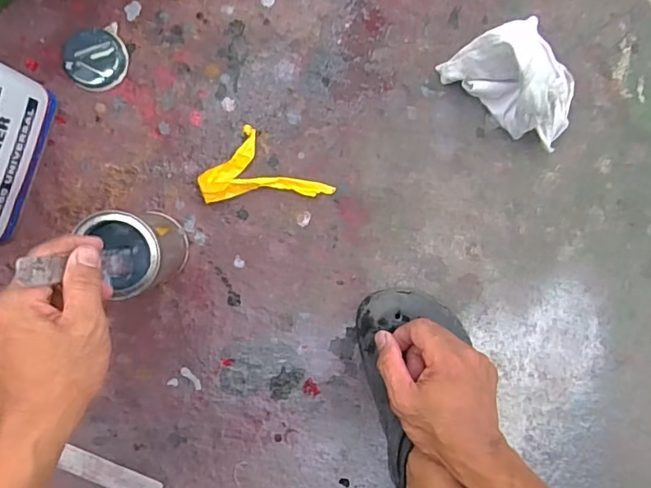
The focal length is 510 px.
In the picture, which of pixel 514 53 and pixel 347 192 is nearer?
pixel 514 53

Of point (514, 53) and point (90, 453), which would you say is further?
point (90, 453)

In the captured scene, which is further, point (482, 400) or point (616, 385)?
point (616, 385)

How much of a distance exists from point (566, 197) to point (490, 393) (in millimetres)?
243

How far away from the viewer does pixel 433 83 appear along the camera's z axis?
54.2 cm

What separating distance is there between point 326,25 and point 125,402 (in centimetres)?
44.8

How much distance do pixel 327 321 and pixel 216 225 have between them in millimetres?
154

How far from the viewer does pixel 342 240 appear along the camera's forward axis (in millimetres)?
541

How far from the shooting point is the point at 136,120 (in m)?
0.535

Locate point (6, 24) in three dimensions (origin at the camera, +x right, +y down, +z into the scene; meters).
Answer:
(-0.322, -0.223, 0.537)

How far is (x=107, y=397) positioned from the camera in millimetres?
543

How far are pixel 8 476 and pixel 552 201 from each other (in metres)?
0.525

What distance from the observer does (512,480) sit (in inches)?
14.91

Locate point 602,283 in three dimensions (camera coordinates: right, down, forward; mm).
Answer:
(307, 44, 544)

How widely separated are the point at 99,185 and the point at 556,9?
0.525 meters

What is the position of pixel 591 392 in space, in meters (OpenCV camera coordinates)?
(0.295, 0.165, 0.545)

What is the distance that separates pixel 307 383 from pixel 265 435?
70 mm

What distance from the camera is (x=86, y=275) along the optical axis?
0.379 meters

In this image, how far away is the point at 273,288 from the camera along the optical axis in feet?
1.781

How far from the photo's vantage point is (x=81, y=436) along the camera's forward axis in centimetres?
54.2

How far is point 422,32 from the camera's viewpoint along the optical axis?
0.544 metres
